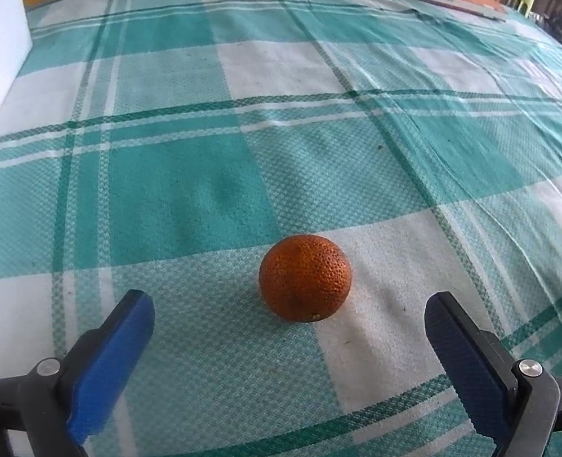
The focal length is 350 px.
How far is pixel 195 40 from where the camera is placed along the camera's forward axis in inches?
9.30

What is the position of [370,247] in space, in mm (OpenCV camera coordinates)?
(40, 9, 150)

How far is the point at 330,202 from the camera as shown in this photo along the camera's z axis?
162mm

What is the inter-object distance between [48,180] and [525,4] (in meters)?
2.471

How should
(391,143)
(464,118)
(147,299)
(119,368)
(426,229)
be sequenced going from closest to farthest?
(119,368) → (147,299) → (426,229) → (391,143) → (464,118)

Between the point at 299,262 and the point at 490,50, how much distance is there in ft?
1.282

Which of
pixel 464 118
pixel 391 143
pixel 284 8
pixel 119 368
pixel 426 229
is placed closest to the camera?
pixel 119 368

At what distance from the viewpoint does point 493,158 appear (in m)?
0.203

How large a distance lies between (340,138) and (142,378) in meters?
0.154

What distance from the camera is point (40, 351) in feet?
0.345

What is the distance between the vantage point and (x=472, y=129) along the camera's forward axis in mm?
217

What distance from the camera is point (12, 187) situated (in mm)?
143

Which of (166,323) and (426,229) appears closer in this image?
(166,323)

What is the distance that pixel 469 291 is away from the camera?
0.468ft

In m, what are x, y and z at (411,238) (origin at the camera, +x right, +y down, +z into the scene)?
(0.061, 0.006, 0.156)

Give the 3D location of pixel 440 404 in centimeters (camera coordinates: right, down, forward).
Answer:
(6.1, 7.0, 11.3)

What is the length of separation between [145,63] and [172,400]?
0.697ft

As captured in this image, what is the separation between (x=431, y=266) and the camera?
148 mm

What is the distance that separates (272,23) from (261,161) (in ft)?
0.571

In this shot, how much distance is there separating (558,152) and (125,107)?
0.338m

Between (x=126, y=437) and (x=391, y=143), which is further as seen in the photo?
(x=391, y=143)

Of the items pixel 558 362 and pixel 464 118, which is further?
pixel 464 118

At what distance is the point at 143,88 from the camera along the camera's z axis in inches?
7.75
